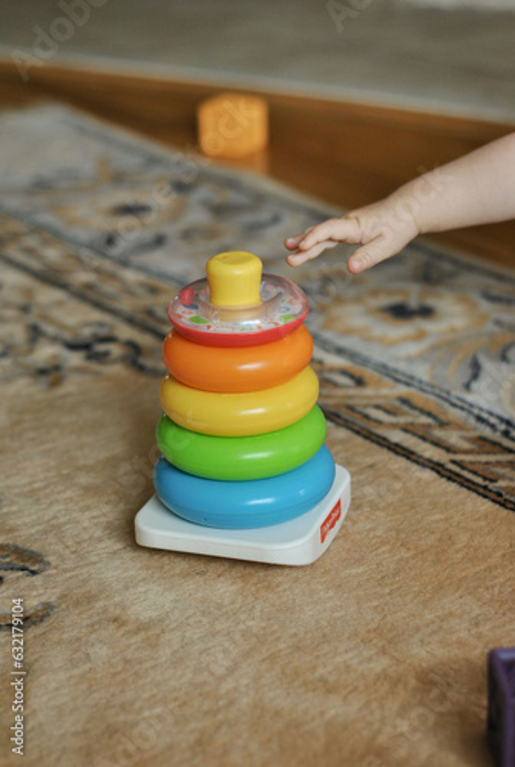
camera to the orange ring located at (236, 362) distance pls
I need it in cm.

88.8 cm

Depth to the yellow ring located at (239, 407), please. I need it in cm.

89.3 cm

How far is the white toy base located at (252, 540) from me, looking through this camera, in cm?

90.3 cm

Estimate the distance from the camera to the green ring located at (242, 450). I need it in cm.

90.0 cm

Would you say the spot at pixel (34, 398) or the spot at pixel (268, 576) is farther from the camera?

the spot at pixel (34, 398)

